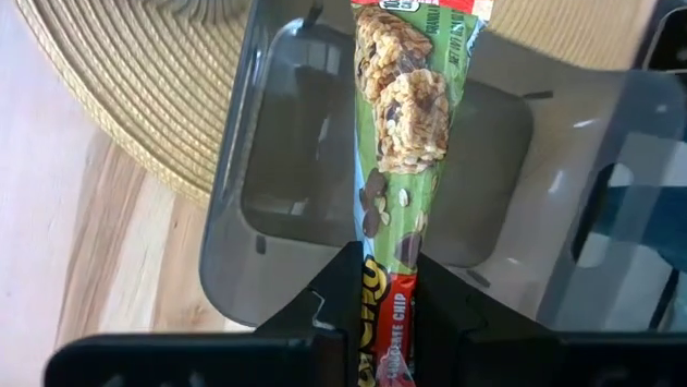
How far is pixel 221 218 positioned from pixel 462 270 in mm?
173

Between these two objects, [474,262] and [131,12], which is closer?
[131,12]

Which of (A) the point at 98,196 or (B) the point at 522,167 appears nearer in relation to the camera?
(A) the point at 98,196

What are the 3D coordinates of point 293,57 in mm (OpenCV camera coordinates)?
(-26, -72, 186)

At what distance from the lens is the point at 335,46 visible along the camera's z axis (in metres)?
0.186

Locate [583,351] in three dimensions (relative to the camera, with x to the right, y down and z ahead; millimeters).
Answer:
(24, 16, 34)

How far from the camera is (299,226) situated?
0.677ft

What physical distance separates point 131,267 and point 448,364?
0.613 ft

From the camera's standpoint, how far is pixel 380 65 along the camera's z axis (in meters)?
0.091

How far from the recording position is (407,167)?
83mm

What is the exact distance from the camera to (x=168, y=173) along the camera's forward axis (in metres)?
0.186

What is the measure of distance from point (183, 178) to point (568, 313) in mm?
224

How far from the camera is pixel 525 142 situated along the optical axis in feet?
0.772

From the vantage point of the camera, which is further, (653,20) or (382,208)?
(653,20)

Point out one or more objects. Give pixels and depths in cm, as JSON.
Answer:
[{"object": "green-wrapped granola bar", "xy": [401, 138], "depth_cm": 8.4}]

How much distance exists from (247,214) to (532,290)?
17.9 centimetres

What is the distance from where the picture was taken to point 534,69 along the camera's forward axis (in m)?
0.184

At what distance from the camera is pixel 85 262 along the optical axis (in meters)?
0.186
